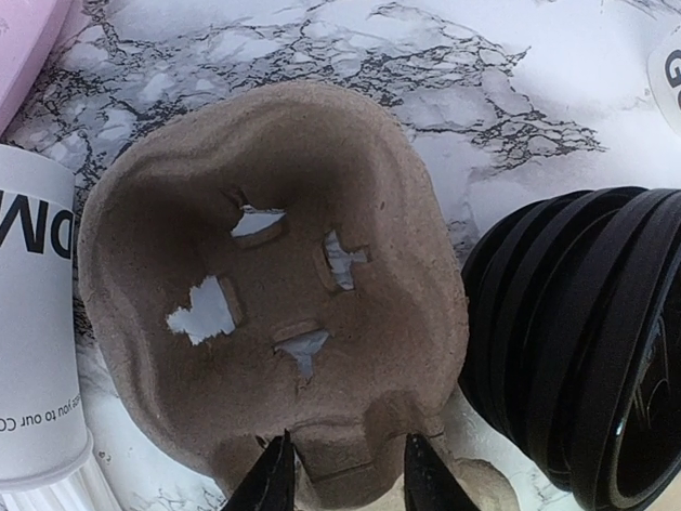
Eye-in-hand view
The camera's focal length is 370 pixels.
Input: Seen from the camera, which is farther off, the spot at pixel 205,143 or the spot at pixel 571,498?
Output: the spot at pixel 571,498
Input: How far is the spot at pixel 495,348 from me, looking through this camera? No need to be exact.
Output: 84 millimetres
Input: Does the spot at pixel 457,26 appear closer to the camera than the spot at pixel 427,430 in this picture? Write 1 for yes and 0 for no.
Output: 0
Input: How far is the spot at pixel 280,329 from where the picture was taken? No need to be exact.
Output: 132 millimetres
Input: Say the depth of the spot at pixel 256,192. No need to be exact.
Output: 115 millimetres
